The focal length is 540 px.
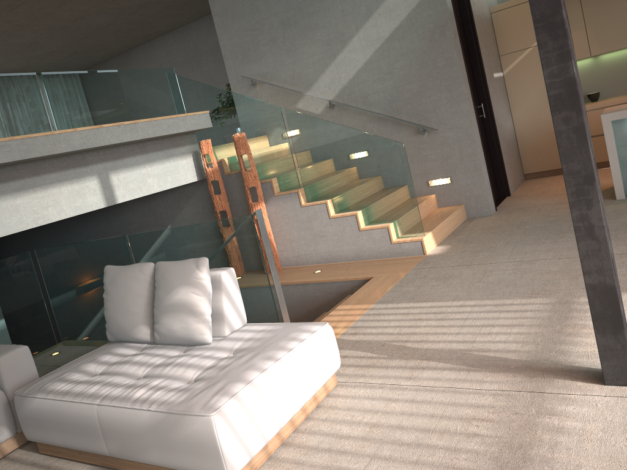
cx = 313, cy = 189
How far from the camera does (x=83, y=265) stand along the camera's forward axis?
480 centimetres

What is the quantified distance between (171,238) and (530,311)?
8.49 ft

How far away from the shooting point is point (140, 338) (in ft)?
11.1

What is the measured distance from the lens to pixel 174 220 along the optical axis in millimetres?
7040

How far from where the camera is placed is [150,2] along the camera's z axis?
9.43 m

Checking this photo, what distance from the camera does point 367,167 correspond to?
5.53 meters

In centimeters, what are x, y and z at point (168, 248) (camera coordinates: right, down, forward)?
(-112, 45, 418)

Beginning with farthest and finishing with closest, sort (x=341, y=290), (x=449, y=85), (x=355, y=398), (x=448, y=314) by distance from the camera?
(x=449, y=85) → (x=341, y=290) → (x=448, y=314) → (x=355, y=398)

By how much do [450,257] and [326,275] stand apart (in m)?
1.24

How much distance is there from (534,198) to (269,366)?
5058 mm

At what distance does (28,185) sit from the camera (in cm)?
473

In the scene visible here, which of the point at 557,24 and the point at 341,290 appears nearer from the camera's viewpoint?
the point at 557,24

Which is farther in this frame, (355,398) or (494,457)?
(355,398)

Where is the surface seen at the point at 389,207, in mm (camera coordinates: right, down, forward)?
(775, 185, 5498)

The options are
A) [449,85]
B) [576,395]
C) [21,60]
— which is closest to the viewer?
[576,395]

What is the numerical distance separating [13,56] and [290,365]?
10.5 metres

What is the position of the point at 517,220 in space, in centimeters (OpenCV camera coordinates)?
(218, 33, 577)

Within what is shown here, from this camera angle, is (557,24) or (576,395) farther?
(576,395)

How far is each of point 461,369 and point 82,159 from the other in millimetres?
4003

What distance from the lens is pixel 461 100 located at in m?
6.21

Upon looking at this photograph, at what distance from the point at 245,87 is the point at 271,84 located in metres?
0.52

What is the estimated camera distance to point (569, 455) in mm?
2051

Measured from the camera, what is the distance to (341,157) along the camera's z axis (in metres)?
5.66
